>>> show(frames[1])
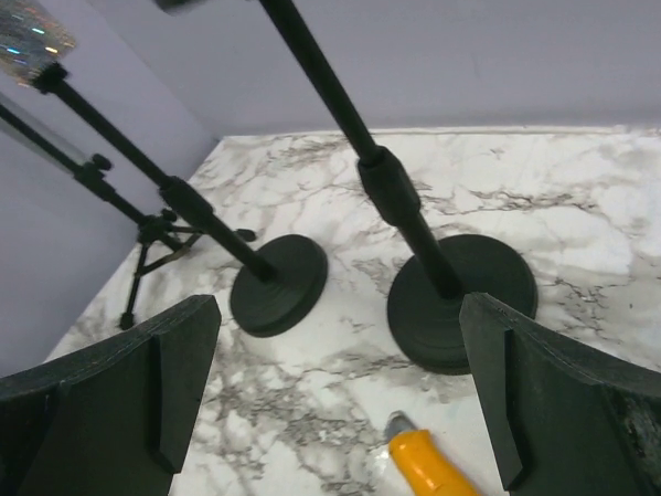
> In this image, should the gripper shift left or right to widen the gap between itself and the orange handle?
left
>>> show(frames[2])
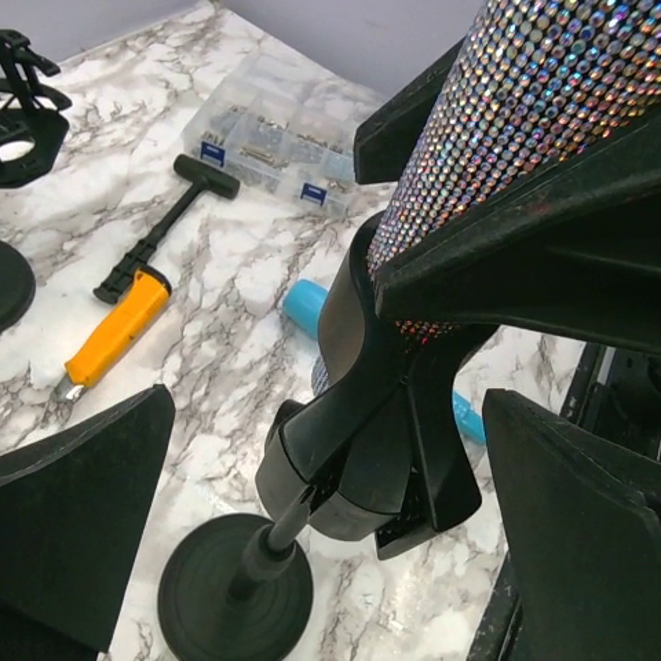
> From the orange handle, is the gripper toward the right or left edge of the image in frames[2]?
right
